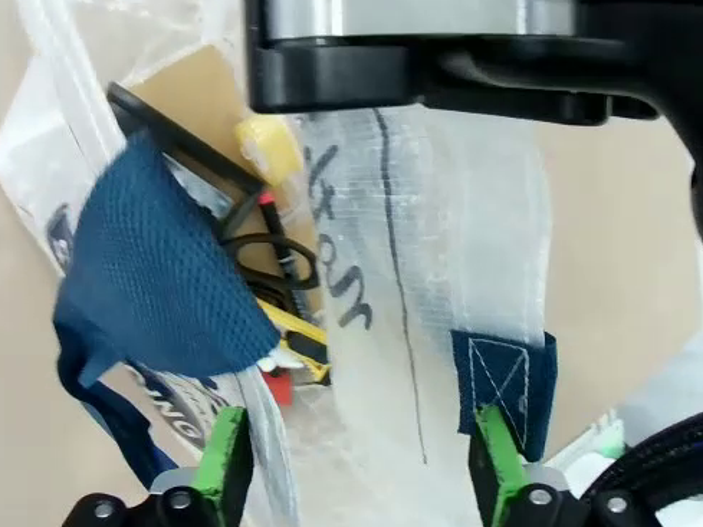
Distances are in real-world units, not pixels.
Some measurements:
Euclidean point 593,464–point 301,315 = 59.6 cm
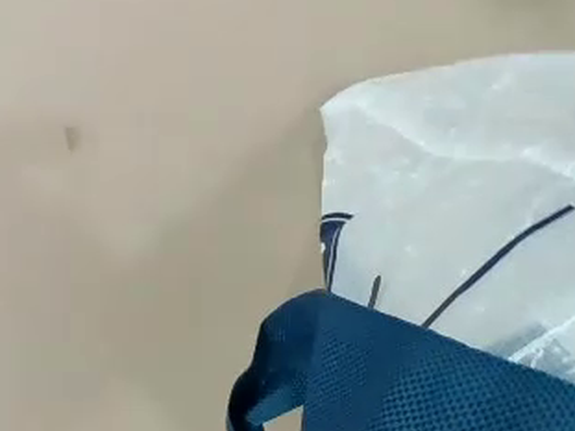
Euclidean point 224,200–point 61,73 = 11.6 cm
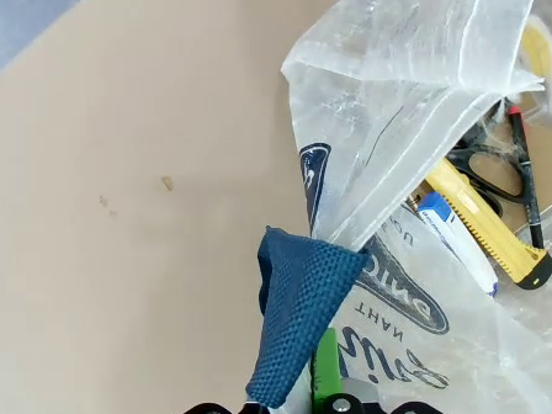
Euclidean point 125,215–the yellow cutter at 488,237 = 28.2 cm
